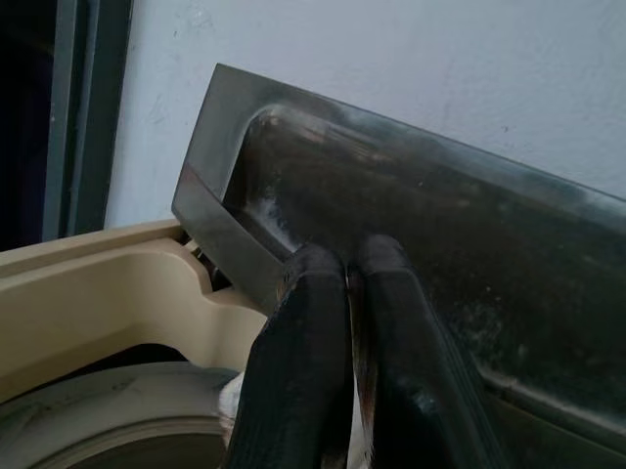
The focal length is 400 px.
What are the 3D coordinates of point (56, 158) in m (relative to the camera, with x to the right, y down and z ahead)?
(-0.420, -0.115, 0.642)

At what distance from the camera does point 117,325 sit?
0.33m

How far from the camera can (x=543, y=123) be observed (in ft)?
1.17

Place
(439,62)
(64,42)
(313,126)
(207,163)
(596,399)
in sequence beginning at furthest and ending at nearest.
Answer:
(64,42) → (439,62) → (207,163) → (313,126) → (596,399)

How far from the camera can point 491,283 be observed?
225 millimetres

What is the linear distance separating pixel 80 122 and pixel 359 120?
54.2 centimetres

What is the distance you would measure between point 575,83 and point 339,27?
240 millimetres

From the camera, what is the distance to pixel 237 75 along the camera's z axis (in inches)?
12.04

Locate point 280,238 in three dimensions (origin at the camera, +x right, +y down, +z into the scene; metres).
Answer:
(-0.027, 0.007, 0.306)

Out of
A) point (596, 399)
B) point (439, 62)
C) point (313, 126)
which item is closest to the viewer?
point (596, 399)

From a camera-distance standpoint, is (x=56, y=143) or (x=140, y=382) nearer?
(x=140, y=382)

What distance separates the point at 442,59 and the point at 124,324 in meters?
0.38

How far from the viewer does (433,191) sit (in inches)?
9.30

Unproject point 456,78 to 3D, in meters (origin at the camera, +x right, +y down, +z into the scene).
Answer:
(0.138, -0.148, 0.388)

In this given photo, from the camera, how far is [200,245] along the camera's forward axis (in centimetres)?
33.3

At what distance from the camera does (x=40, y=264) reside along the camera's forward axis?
11.07 inches

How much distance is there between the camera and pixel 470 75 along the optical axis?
1.251 feet

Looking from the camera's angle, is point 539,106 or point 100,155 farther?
point 100,155

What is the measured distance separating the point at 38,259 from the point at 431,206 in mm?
271

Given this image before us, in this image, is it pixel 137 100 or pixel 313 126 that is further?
pixel 137 100

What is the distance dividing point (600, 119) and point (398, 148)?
213mm

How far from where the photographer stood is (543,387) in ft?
0.70

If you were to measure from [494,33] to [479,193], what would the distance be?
0.23 metres
